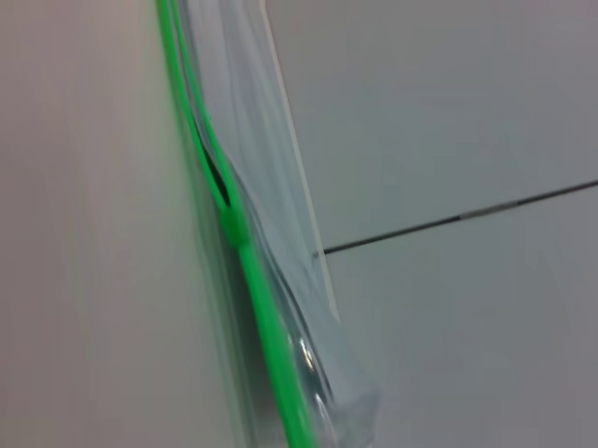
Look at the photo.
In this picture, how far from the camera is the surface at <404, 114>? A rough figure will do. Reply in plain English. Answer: Somewhere near 47cm.
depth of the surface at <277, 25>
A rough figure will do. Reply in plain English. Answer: 51cm.
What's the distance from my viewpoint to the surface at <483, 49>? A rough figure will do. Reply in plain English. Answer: Around 47cm.
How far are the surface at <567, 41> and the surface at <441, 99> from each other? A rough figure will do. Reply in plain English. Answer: Approximately 11cm.
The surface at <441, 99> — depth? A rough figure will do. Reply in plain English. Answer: I'd estimate 47cm.
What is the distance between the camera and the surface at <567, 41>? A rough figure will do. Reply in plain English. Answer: Estimated at 45cm.
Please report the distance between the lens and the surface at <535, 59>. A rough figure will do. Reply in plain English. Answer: That's 46cm.
